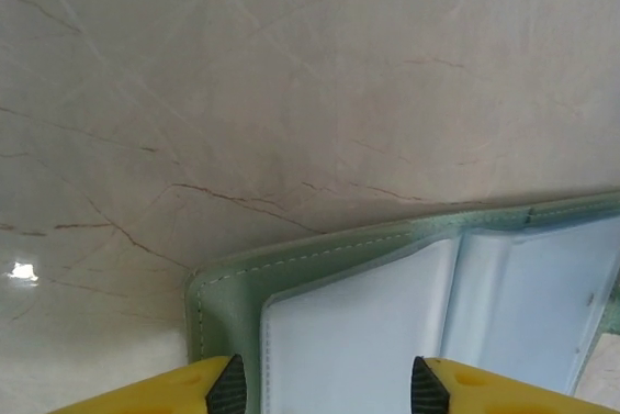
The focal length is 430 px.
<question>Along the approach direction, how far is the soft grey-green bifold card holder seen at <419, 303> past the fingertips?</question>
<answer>Close to 3.1cm.</answer>
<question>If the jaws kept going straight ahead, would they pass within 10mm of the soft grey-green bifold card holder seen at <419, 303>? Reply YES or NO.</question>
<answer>NO.</answer>
